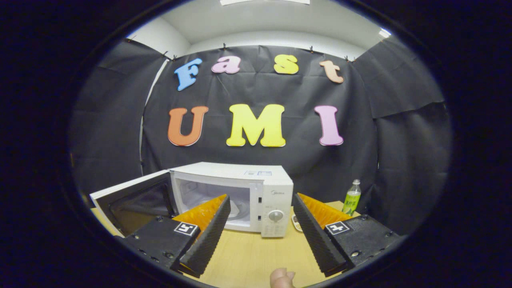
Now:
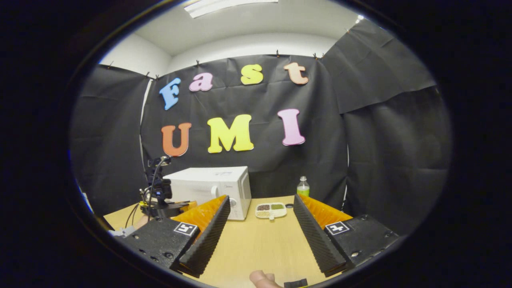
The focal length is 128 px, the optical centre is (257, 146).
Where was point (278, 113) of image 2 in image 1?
[315, 109]
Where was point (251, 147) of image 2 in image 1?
[282, 143]
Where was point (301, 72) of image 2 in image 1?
[336, 71]
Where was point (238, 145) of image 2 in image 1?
[266, 139]
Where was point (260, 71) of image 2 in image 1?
[295, 62]
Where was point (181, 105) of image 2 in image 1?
[199, 86]
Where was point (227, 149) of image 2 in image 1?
[252, 142]
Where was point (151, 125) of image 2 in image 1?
[158, 106]
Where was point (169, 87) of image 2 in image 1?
[187, 66]
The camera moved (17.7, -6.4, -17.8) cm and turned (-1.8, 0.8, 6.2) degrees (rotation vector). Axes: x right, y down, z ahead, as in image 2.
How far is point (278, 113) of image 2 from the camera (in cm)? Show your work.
In image 1: (315, 109)
Lens distortion: too large to triangulate
Depth ≈ 90.9 cm
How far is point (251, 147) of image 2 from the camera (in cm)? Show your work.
In image 1: (282, 143)
Lens distortion: small
Without the rotation = (282, 143) rotated by (1.8, -0.8, -6.2) degrees = (280, 136)
Disparity in x = 280 - 251 = 29 px
Pixels from centre = 280 - 257 = 23 px
Depth = (focal length × move right - pixels from centre × move ahead) / disparity = (128 × 17.7 - 23 × (-17.8)) / 29 = (2265.6 - (-409.4)) / 29 = 2675 / 29 = 92.2 cm
